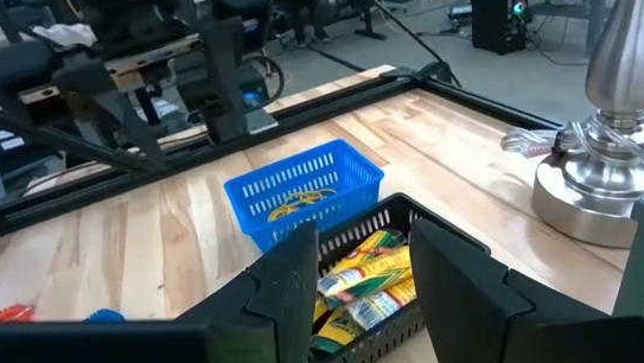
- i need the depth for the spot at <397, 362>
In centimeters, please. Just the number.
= 28.3
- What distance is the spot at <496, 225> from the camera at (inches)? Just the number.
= 15.0
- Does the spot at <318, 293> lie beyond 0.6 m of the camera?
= no
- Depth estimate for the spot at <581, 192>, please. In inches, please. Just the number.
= 13.4
